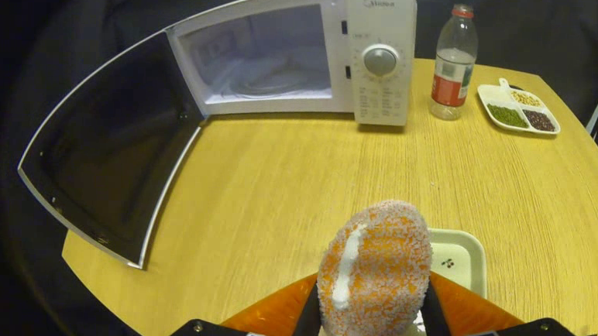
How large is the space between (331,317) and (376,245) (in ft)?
0.159

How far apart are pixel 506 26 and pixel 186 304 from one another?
3.092 ft

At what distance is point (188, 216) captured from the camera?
33.7 cm

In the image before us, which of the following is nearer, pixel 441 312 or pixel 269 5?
pixel 441 312

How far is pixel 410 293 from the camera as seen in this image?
9.2 cm

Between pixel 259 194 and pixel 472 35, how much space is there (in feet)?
1.258

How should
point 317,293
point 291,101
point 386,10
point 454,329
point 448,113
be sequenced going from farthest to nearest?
point 291,101, point 448,113, point 386,10, point 317,293, point 454,329

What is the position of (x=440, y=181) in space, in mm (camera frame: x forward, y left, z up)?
(271, -174, -19)

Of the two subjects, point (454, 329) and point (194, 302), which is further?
point (194, 302)

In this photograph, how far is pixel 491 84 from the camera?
39.1 centimetres

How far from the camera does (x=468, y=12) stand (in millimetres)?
209

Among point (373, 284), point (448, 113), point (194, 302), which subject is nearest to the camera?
point (373, 284)

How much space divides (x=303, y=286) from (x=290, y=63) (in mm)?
459

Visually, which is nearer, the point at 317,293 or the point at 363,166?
the point at 317,293

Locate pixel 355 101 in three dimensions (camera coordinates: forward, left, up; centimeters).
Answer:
(32.8, -7.5, 10.7)

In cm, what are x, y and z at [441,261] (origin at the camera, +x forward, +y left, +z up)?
(20.3, -13.7, -10.9)

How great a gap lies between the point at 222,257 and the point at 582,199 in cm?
50.3

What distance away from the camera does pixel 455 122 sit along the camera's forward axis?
0.335m

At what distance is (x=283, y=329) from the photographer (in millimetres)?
83

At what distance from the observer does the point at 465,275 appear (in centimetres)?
18.2

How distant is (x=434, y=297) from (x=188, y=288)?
28.6 centimetres

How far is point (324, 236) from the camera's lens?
0.263m

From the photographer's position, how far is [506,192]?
0.748 feet
